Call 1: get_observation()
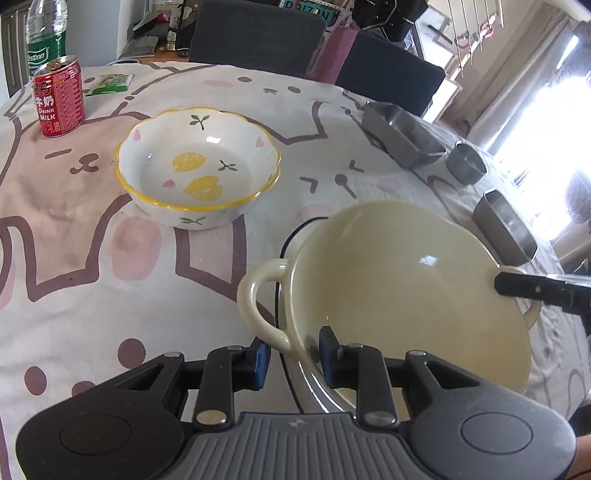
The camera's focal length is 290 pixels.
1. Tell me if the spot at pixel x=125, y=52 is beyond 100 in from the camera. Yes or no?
No.
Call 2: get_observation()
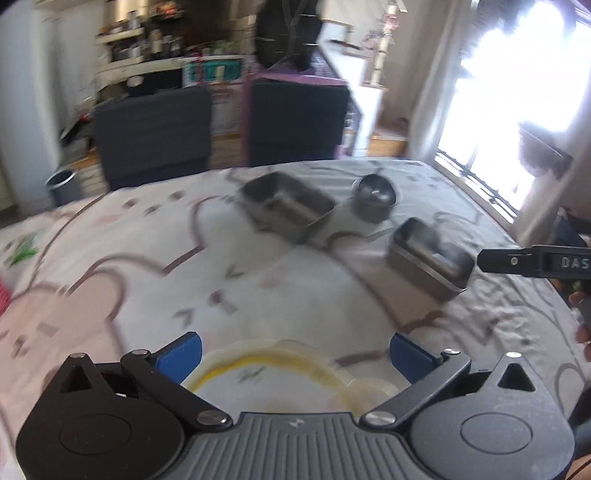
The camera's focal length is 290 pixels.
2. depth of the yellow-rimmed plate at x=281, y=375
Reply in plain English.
The distance from the camera to the yellow-rimmed plate at x=281, y=375 is 8.7 in.
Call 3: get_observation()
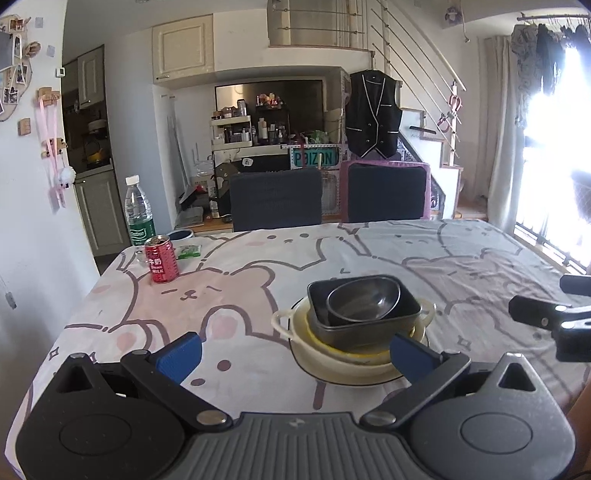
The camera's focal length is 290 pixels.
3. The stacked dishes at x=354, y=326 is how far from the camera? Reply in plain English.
From where the picture was taken, the stacked dishes at x=354, y=326 is about 12.2 in away.
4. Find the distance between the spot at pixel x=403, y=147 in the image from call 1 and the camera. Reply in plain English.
From where the picture was taken, the spot at pixel x=403, y=147 in the image from call 1 is about 15.5 in away.
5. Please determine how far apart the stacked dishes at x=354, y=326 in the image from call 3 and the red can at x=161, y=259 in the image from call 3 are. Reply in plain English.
The distance separating the stacked dishes at x=354, y=326 in the image from call 3 and the red can at x=161, y=259 in the image from call 3 is roughly 17.5 in.
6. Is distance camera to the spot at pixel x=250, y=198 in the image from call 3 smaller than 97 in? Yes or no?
Yes.
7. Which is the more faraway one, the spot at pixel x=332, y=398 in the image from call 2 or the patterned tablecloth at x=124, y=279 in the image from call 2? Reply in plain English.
Measured from the camera, the farther of the spot at pixel x=332, y=398 in the image from call 2 and the patterned tablecloth at x=124, y=279 in the image from call 2 is the patterned tablecloth at x=124, y=279 in the image from call 2.
